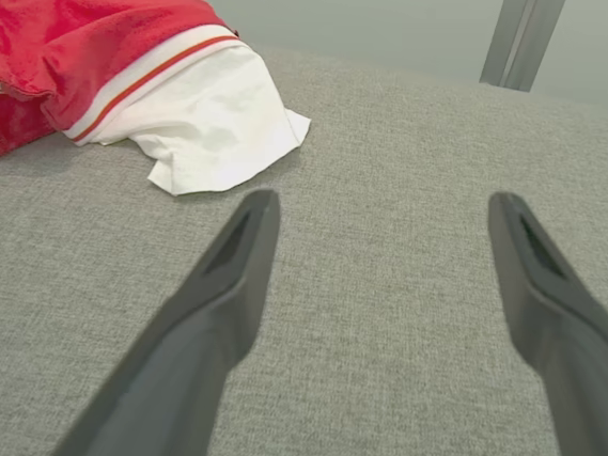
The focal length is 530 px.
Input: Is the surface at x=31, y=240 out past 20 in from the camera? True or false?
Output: False.
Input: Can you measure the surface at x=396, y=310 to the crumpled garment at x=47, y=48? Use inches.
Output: From the surface at x=396, y=310 to the crumpled garment at x=47, y=48 it is 8.3 in.
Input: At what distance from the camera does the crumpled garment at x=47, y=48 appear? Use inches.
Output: From the look of it, the crumpled garment at x=47, y=48 is 10.4 in from the camera.
